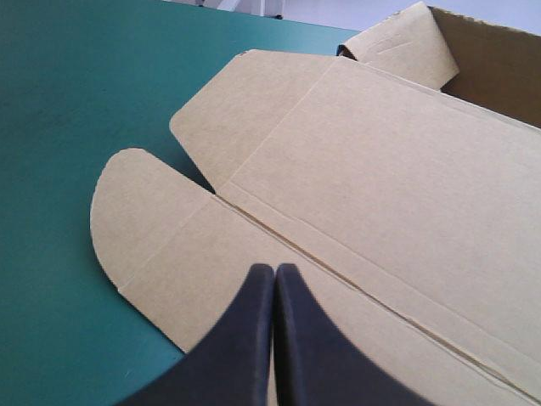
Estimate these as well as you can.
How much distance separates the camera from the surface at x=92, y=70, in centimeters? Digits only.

53.1

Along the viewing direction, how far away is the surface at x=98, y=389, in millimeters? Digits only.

256

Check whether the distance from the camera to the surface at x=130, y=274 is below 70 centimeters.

Yep

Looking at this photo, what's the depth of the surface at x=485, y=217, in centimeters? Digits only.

29.8

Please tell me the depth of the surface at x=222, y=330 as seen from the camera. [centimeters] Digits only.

8.4

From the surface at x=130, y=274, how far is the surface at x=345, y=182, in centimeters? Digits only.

17.4

